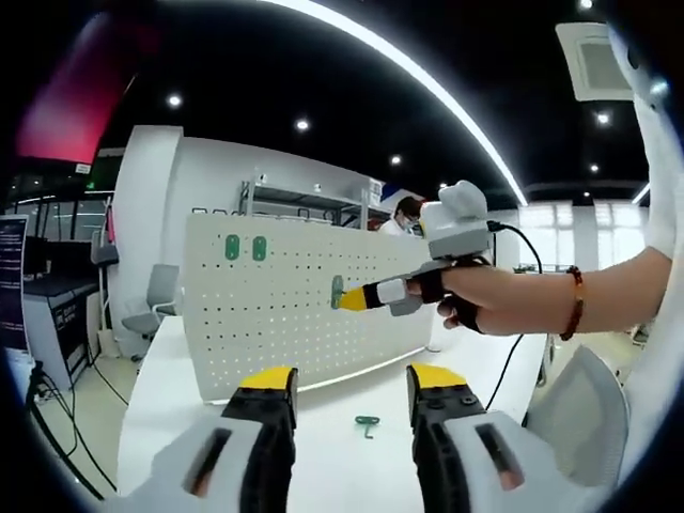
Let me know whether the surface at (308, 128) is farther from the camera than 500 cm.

no

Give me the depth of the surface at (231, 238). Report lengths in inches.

14.2

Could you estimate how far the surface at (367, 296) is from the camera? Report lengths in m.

0.238

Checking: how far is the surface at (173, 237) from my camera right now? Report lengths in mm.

2047

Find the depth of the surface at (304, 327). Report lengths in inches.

17.8

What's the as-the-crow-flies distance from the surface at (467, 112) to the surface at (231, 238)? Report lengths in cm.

247.7

